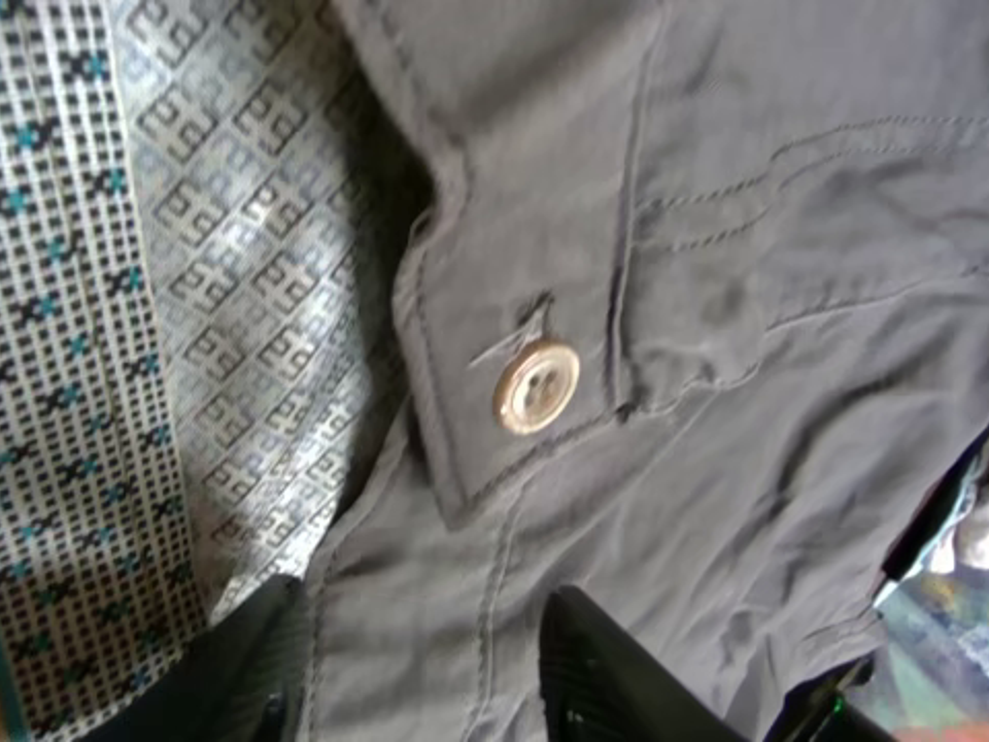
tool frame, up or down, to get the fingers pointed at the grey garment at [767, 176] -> up
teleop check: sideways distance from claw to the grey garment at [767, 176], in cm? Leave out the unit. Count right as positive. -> +6.0
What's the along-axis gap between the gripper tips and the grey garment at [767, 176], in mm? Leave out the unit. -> 48
